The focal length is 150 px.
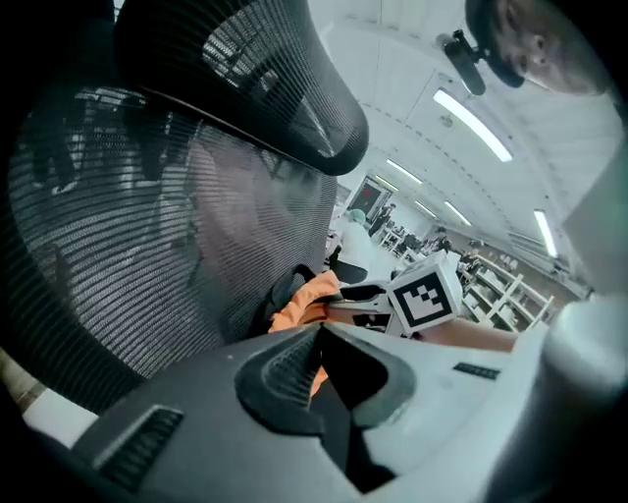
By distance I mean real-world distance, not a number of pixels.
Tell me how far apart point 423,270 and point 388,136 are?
4314 mm

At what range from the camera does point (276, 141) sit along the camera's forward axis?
16.3 centimetres

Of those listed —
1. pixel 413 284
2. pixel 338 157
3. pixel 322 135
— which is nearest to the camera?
pixel 413 284

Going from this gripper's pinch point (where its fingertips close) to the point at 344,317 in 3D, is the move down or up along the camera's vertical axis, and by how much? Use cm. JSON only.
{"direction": "down", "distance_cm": 6.0}

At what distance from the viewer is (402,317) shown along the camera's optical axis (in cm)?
14.3

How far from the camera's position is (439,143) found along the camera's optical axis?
6.778ft

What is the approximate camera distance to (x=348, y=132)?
219mm

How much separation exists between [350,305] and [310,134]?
0.877 feet

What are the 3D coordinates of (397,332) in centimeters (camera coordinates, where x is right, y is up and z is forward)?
(10.5, -10.7, 16.2)

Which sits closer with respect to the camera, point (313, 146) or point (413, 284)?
point (413, 284)

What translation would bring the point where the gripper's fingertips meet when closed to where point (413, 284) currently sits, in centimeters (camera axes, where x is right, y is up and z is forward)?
(9.3, 1.7, 2.5)

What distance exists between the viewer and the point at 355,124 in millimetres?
215

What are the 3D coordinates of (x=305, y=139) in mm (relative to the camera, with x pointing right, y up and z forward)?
(-15, 160, 186)

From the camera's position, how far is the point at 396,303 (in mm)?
147

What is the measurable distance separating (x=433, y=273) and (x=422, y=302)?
32 mm

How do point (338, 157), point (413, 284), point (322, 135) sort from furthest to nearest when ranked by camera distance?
point (338, 157)
point (322, 135)
point (413, 284)

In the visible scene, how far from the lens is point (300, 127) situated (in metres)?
0.166

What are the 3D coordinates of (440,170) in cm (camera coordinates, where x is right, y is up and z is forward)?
(307.6, 195.3, 278.0)

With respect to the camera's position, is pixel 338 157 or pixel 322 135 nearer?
pixel 322 135

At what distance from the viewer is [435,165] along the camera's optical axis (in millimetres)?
2745

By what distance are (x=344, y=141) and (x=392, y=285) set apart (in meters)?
0.245

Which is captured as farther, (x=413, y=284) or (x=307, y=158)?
(x=307, y=158)

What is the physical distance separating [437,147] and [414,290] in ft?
12.700

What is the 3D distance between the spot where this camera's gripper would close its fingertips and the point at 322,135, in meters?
0.247

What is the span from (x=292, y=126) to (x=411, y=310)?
0.856 feet

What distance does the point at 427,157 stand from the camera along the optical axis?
2690 mm
